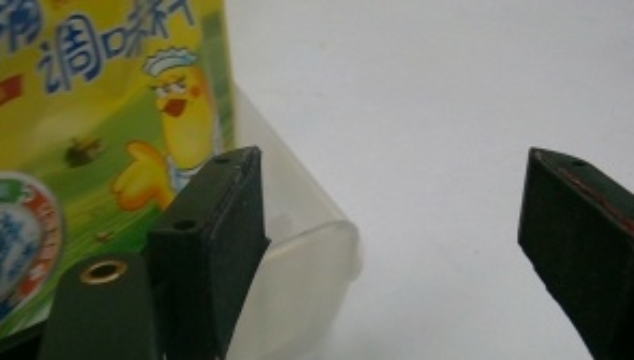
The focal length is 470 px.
The image puts the spot at pixel <205, 277> at a depth of 7.3 cm.
The image puts the spot at pixel <223, 14> at a depth of 18.0 cm.
The image puts the spot at pixel <281, 333> at a depth of 18.2 cm.
